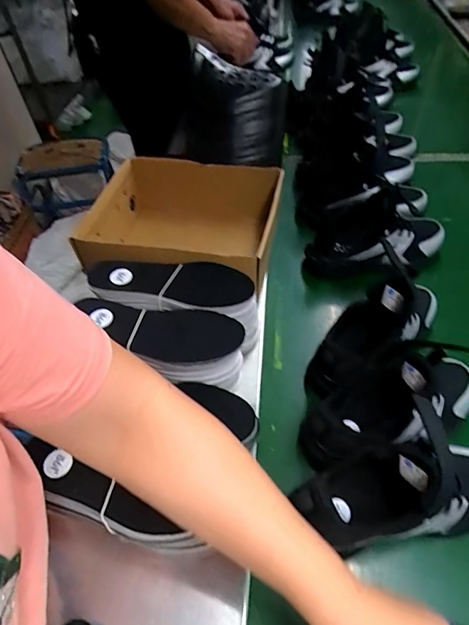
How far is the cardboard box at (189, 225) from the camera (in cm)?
63.2
